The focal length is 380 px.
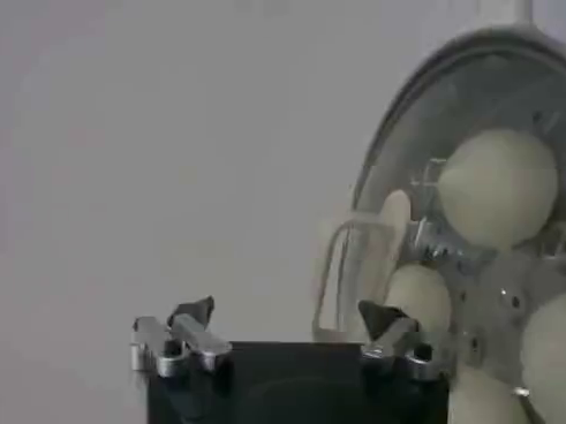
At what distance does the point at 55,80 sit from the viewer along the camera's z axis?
511mm

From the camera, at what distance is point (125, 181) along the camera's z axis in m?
0.538

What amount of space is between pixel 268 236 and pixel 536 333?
0.401m

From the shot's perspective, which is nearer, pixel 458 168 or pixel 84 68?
pixel 458 168

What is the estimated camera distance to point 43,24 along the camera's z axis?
1.648 feet

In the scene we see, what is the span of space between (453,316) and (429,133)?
151mm

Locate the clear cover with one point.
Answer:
(427, 105)

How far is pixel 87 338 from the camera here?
56.8cm

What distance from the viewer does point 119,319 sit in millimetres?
575

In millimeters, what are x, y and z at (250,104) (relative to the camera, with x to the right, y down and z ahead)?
(-47, -155, 545)

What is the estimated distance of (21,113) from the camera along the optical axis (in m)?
0.515

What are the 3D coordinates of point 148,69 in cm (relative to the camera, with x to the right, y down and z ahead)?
(-18.7, -19.8, 51.9)

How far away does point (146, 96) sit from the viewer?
0.524 m

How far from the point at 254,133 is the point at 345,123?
0.135m

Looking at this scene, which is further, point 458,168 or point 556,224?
point 458,168

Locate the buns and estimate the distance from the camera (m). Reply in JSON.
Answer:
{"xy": [497, 184], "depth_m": 0.252}

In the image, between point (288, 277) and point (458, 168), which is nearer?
point (458, 168)

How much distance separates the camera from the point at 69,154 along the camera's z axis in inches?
20.67

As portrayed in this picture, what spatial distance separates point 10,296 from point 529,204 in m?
0.646
